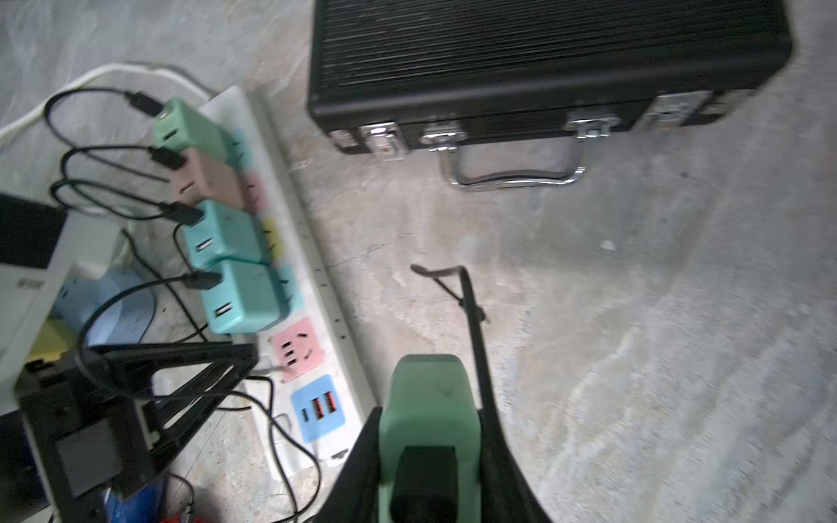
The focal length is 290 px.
### For alignment with the black case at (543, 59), what lateral step should the arm take (cm)? No need to be exact. Say it as you would aloud.
seven centimetres right

### How far is it from the fingertips to the green adapter (cm)? No need to be exact. Say it as you would aloud.
two centimetres

### How far should you strafe to line up with the power strip (cm)? No need to be exact. Say it as you would aloud.
eleven centimetres left

### Please tell me if, in the camera image, the end effector must shift up or down to be aimed at the black case.
up

### Relative to where the hand is now, is the empty pink socket left or right?
left

